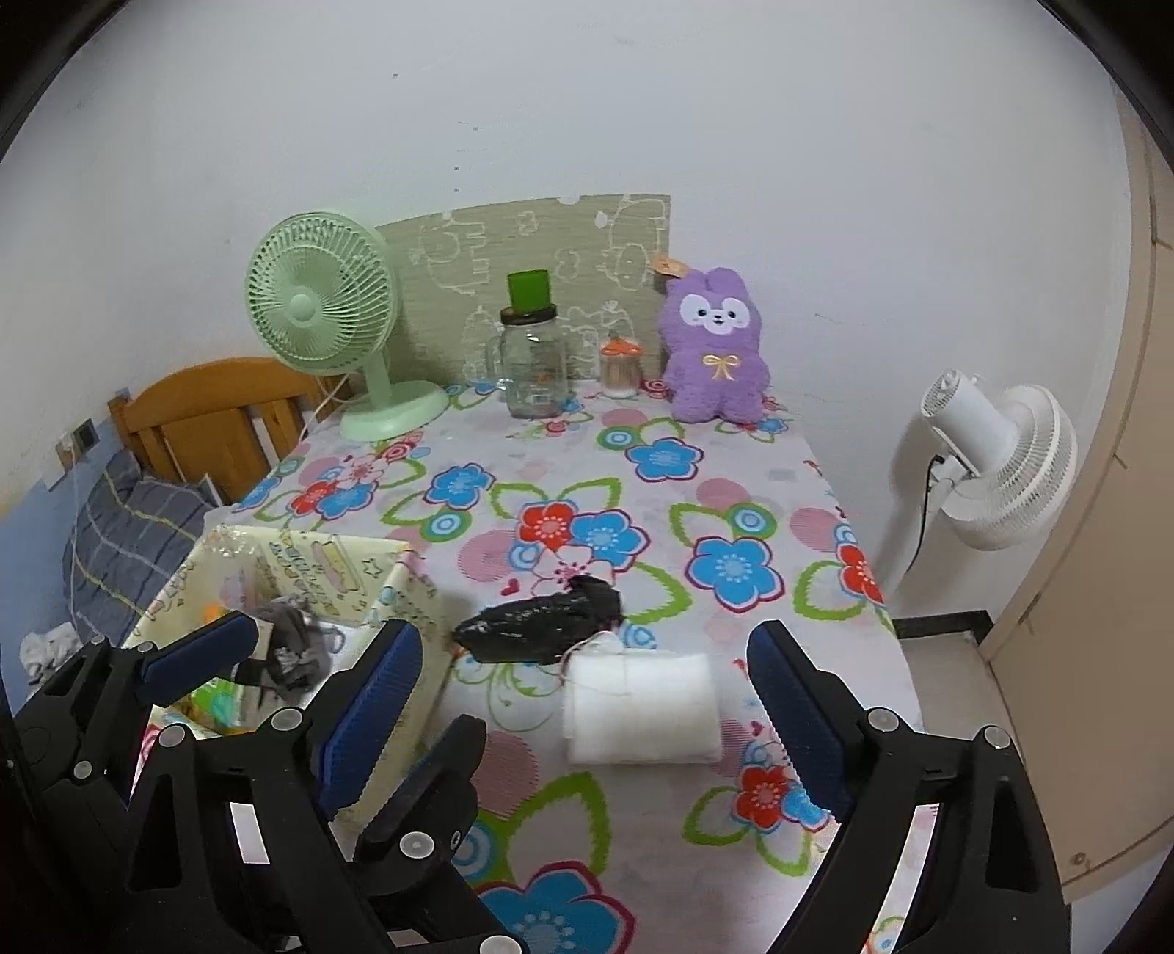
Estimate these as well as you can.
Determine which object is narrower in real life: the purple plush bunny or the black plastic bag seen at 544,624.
The black plastic bag.

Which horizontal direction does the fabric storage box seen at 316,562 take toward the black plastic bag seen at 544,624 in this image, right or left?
Right.

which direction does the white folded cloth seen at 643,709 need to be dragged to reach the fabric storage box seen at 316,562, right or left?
Left.

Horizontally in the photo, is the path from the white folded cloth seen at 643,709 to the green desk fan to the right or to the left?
Left.

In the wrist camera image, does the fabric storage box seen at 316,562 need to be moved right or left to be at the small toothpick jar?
Right.

